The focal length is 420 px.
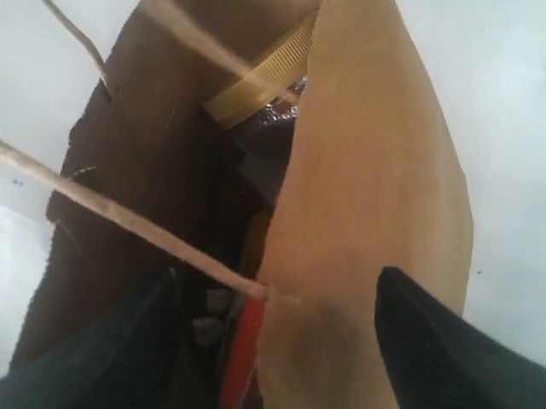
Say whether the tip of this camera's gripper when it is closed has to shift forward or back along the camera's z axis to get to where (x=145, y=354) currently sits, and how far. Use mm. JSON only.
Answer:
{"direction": "back", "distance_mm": 27}

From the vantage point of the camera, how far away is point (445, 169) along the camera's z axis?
9.23 inches

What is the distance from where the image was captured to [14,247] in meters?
0.48

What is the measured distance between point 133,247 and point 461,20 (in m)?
0.48

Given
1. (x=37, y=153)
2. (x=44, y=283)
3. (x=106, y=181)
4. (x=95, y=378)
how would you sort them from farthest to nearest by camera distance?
(x=37, y=153)
(x=106, y=181)
(x=44, y=283)
(x=95, y=378)

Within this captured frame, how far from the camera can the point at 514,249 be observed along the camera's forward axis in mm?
338

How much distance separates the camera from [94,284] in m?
0.15

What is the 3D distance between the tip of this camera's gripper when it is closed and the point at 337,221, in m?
0.03

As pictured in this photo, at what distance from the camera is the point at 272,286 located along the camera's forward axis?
107mm

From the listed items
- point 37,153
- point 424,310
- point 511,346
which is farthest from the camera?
point 37,153

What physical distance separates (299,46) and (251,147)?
73 mm

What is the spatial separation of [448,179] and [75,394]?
220 mm

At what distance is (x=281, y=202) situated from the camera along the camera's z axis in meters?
0.12

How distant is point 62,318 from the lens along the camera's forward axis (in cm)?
12.8

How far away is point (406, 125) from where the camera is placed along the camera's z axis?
7.29 inches

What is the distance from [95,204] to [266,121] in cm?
17.1

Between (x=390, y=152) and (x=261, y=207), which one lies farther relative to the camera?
(x=261, y=207)

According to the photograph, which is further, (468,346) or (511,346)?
(511,346)

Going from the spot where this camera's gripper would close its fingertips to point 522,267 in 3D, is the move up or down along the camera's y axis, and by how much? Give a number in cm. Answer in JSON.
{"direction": "down", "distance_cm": 3.1}

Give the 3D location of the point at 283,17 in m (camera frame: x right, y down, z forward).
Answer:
(0.008, -0.114, 0.286)

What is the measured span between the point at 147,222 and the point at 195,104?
17.9cm

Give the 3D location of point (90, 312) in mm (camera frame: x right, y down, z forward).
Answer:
(-61, 43, 143)

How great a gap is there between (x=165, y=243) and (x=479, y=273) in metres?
0.32

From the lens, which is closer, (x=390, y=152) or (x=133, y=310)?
(x=133, y=310)

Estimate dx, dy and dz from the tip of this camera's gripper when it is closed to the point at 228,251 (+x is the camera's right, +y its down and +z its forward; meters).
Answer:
(-0.036, 0.020, 0.211)

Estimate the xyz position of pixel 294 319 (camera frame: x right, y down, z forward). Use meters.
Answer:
(0.006, 0.035, 0.109)

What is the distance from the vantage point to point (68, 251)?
0.451 ft
